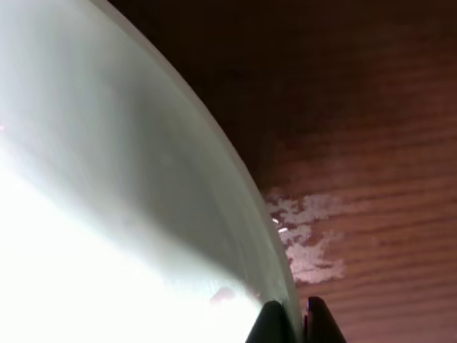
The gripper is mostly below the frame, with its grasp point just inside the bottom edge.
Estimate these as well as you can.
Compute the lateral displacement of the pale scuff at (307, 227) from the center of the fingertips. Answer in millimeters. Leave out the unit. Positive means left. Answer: -8
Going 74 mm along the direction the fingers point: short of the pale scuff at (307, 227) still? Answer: no
